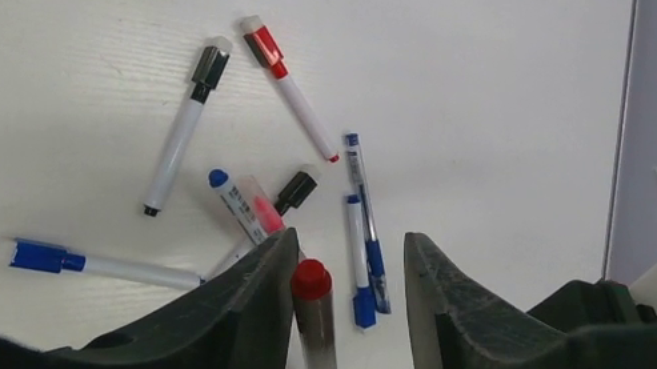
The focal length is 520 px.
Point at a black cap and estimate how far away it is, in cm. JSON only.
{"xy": [209, 65], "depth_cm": 29.9}
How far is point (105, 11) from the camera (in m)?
0.273
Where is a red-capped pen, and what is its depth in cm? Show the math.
Location: (289, 96)
Opposite edges: (245, 17), (334, 161)
Span in pixels = sqrt((334 - 245)**2 + (161 - 17)**2) = 169 px
Physical span ~ 11.2 cm
Distance from the camera = focal length * physical span / span in pixels = 520 * 11.2 / 169 = 34.5 cm
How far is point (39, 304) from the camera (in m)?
0.271
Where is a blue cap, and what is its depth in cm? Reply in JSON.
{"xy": [37, 255], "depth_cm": 25.8}
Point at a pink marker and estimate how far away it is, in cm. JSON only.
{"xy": [261, 209], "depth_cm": 32.1}
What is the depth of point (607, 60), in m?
0.591
